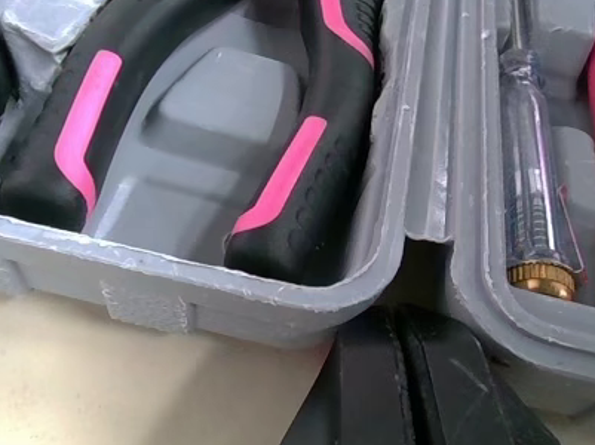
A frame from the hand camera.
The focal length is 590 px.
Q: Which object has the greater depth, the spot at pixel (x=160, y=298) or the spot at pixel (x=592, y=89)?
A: The spot at pixel (x=592, y=89).
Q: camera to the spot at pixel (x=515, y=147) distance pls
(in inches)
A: 4.4 inches.
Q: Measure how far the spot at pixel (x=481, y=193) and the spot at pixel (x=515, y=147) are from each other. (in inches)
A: 0.9 inches.
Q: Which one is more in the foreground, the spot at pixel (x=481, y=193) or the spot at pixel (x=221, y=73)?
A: The spot at pixel (x=481, y=193).
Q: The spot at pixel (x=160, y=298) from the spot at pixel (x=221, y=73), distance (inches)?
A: 2.1 inches.
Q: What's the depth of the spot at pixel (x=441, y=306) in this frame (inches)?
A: 3.5 inches.
